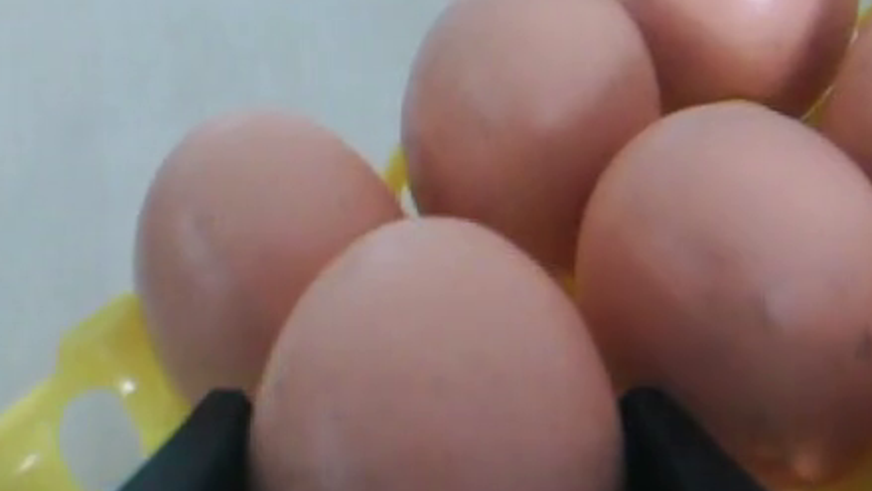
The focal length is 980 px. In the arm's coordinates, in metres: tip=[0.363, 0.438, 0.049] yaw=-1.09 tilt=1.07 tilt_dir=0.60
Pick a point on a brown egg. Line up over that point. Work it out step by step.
Brown egg: pixel (437, 426)
Going straight down, the gripper lands at: (437, 463)
Offset right in the image ~ 0.006 m
Offset up in the image ~ -0.009 m (measured in the arm's xy plane; from this camera angle, the point appears above the landing spot)
Image right, in the arm's axes = (cos(yaw), sin(yaw)) = (cos(-1.09), sin(-1.09)) = (0.462, -0.887)
Image up, in the arm's axes = (-sin(yaw), cos(yaw)) = (0.887, 0.462)
Move = offset right * image right + offset up * image up = 0.006 * (0.462, -0.887) + (-0.009) * (0.887, 0.462) = (-0.005, -0.009) m
Target = tip + move = (0.363, 0.438) + (-0.005, -0.009) = (0.358, 0.429) m
Length of the move = sqrt((-0.005)**2 + (-0.009)**2) = 0.010 m
Already lined up (within 0.02 m)? 0.010 < 0.02, so yes
